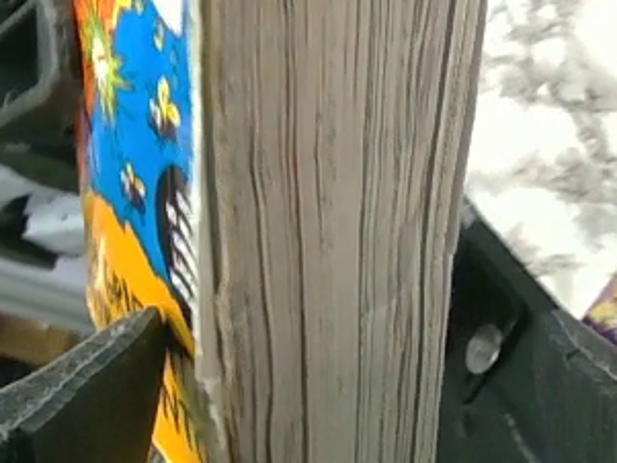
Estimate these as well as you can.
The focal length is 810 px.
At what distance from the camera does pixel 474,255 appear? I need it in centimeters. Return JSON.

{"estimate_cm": 49.7}

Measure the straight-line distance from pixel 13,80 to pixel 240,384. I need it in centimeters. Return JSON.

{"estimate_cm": 15.3}

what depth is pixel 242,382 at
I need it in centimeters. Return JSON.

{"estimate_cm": 10.9}

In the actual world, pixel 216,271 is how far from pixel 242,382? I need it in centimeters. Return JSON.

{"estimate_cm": 1.6}

